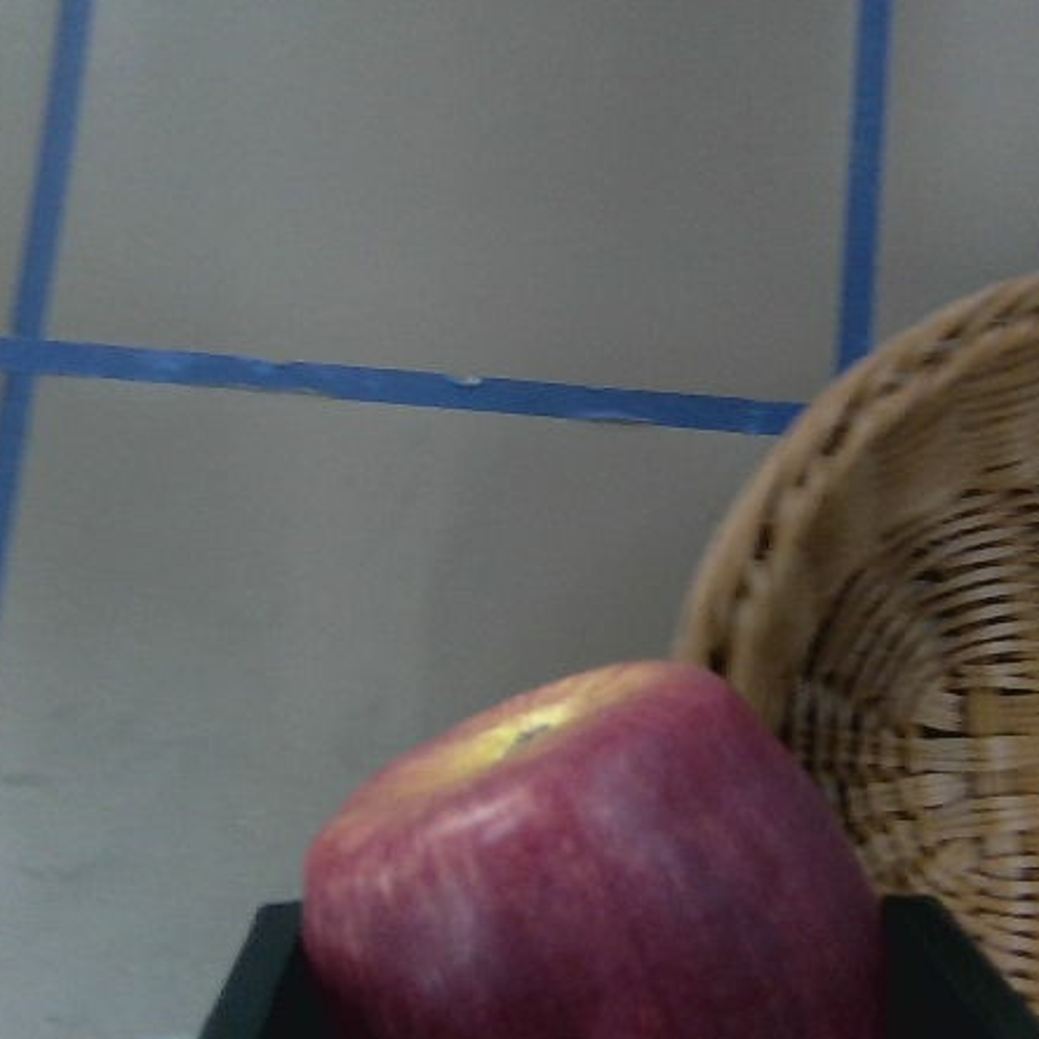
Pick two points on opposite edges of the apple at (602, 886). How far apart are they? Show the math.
True size ≈ 7.3 cm
Edge pixels: (304, 886), (868, 886)
Size in the image = 868 − 304 = 564 px
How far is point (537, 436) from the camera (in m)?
0.309
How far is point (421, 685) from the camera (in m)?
0.302
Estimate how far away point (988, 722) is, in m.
0.287
